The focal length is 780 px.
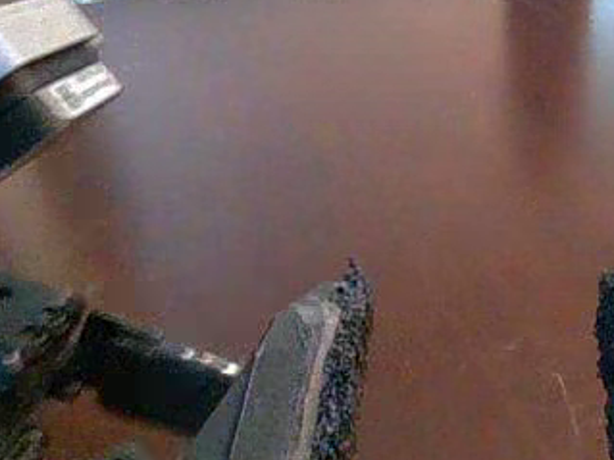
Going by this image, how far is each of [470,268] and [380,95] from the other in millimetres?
199

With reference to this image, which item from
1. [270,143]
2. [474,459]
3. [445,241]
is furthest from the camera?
[270,143]

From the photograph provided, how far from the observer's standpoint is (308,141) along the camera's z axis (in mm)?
458

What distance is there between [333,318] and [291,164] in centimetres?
34.9

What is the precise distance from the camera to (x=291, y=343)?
89 mm

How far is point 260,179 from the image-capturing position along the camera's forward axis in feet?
1.405

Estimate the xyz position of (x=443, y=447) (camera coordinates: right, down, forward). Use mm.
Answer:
(44, 70, 248)

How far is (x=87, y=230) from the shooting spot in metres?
0.411

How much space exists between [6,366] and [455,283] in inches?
7.51

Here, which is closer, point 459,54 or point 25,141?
point 25,141

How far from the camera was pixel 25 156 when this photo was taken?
0.551 ft

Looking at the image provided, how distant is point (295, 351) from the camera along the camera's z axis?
0.286 feet

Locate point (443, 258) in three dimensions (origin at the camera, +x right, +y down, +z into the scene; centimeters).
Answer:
(6.0, 1.2, 33.8)

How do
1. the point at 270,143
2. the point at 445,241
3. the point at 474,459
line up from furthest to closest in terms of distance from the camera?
the point at 270,143
the point at 445,241
the point at 474,459

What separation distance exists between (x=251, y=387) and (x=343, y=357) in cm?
1.1

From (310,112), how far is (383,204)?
0.127m

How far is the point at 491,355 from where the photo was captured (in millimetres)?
280

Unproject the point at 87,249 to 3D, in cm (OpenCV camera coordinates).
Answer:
(-10.4, 0.9, 39.4)

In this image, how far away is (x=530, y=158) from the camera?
0.398 meters

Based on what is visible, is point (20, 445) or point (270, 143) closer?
point (20, 445)

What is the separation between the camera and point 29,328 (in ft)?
0.618

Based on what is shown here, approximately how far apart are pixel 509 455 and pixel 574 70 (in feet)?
1.038

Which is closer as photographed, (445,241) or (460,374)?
(460,374)
